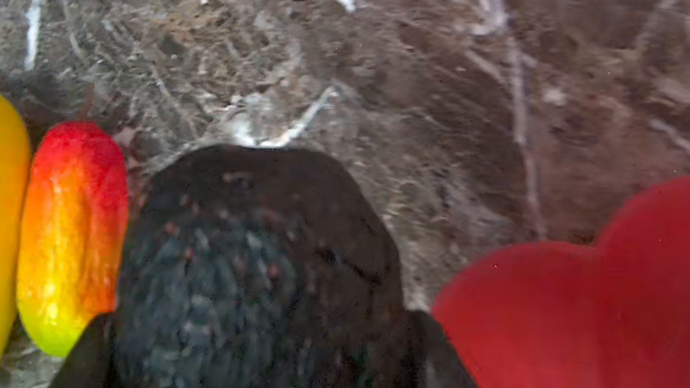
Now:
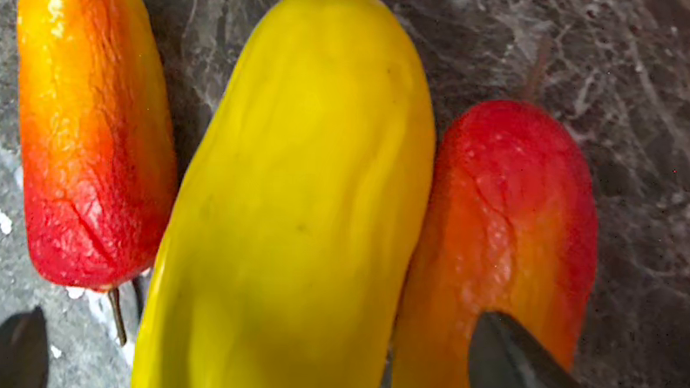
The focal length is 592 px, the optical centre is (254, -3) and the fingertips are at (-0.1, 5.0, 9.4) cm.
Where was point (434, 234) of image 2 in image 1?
[30, 203]
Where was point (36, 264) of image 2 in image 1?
out of view
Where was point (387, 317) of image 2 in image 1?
[5, 257]
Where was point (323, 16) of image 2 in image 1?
out of view
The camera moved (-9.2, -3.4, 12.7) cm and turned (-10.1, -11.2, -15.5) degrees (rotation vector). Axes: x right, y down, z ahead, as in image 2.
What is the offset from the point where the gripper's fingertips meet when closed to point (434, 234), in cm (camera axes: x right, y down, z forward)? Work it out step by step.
In image 1: (30, 203)
Lens distortion: small
With the camera's turn undone = (30, 203) rotated by (10.1, 11.2, 15.5) degrees = (130, 39)
Shift in x = 130 - 434 = -304 px
Pixels from centre = 130 - 254 = -124 px
Depth = (focal length × move right - pixels from centre × move ahead) / shift = (592 × (-9.2) - (-124) × 12.7) / (-304) = (-5446.4 - (-1574.8)) / (-304) = -3871.6 / (-304) = 12.7 cm
Right of the camera ≈ 3.9 cm
Down from the camera ≈ 4.8 cm
From the fingertips = (right, down, depth) - fingertips = (3.9, 4.8, 12.7) - (-0.1, 5.0, 9.4) = (4.0, -0.2, 3.3) cm
Would the fingertips close on that exact spot? no
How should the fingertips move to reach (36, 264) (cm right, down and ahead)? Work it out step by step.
In image 1: out of view, so can't triangulate
Depth ≈ 14.1 cm
Right of the camera ≈ -5.2 cm
Down from the camera ≈ 6.0 cm
From the fingertips = (right, down, depth) - fingertips = (-5.2, 6.0, 14.1) - (-0.1, 5.0, 9.4) = (-5.1, 1.0, 4.7) cm
Would the fingertips close on that exact spot? no
